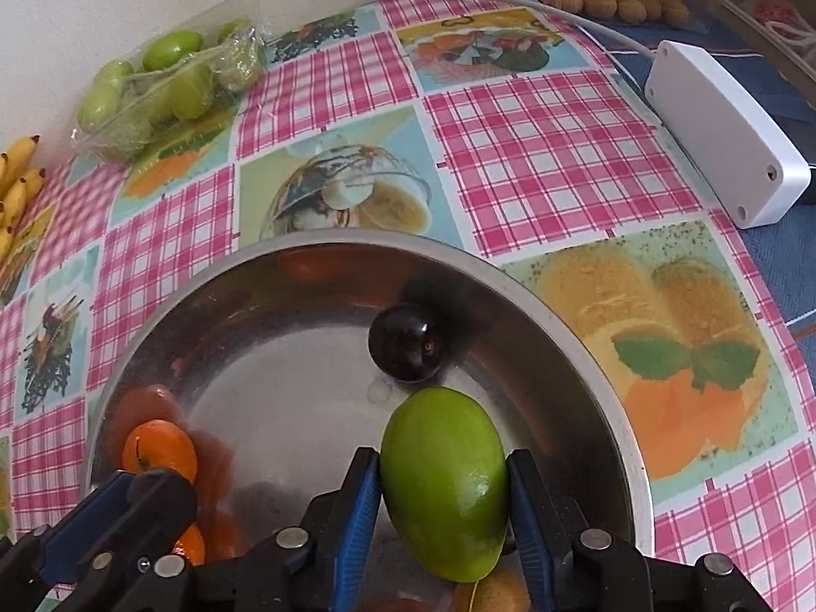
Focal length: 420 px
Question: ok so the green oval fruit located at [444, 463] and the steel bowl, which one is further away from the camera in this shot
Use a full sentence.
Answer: When the green oval fruit located at [444, 463] and the steel bowl are compared by camera distance, the farther is the steel bowl.

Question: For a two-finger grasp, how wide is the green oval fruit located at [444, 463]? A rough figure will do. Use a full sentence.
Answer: The green oval fruit located at [444, 463] has a width of 34 mm.

